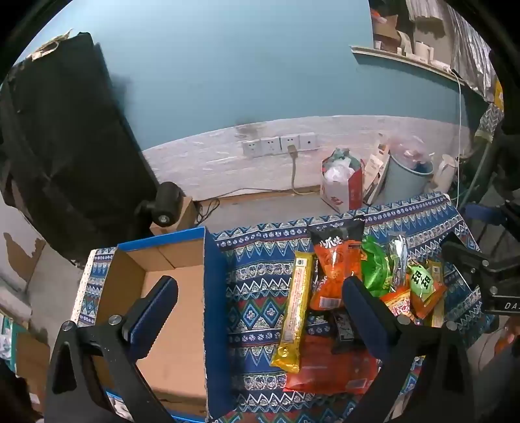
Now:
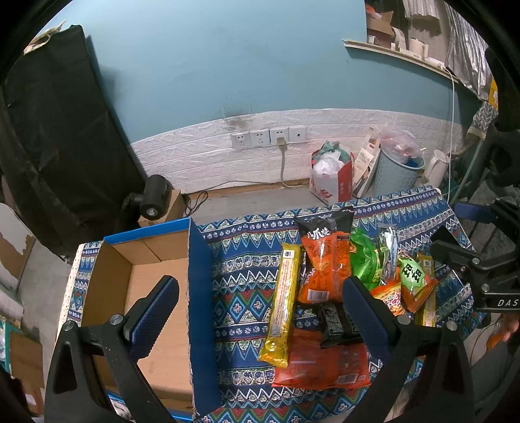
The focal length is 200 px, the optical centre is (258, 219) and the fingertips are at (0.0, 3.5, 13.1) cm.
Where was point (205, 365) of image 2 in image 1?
[219, 370]
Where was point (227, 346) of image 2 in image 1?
[240, 352]
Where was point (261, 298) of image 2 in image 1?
[274, 305]
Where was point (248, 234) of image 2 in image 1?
[261, 242]
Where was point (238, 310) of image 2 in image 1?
[251, 316]
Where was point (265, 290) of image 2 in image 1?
[277, 297]
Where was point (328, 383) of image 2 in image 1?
[338, 387]
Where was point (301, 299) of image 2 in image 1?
[313, 306]
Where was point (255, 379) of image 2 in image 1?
[267, 384]
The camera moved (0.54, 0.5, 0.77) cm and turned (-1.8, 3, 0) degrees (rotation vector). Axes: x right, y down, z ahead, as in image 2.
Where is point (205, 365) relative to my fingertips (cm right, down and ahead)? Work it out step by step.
Match in image 1: (219, 370)
Lens distortion: too large to triangulate
Depth ≈ 20.6 cm
Right of the camera ≈ -7.0 cm
Down from the camera ≈ 19.4 cm
From the fingertips = (right, down, depth) - fingertips = (-7.0, 19.4, 20.6) - (0.0, 3.5, 13.1) = (-7.0, 15.9, 7.5) cm
Between the fingers? no
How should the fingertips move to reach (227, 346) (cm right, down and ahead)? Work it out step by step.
Match in image 1: (240, 352)
Lens distortion: too large to triangulate
Depth ≈ 27.2 cm
Right of the camera ≈ -5.0 cm
Down from the camera ≈ 20.4 cm
From the fingertips = (right, down, depth) - fingertips = (-5.0, 20.4, 27.2) - (0.0, 3.5, 13.1) = (-5.0, 16.9, 14.1) cm
Between the fingers? no
